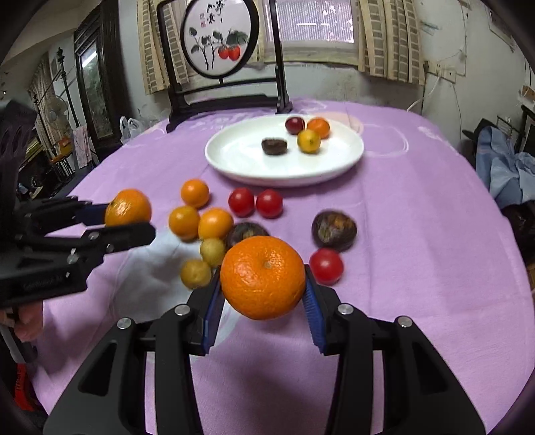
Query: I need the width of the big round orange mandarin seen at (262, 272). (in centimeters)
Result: Roughly 4.3cm.
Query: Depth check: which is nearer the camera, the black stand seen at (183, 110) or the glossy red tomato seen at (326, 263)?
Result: The glossy red tomato.
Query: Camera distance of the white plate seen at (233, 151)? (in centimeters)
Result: Roughly 35.0cm.
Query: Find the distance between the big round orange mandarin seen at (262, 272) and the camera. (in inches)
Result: Roughly 3.6in.
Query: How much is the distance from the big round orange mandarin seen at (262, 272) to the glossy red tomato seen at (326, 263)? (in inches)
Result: Roughly 3.2in.
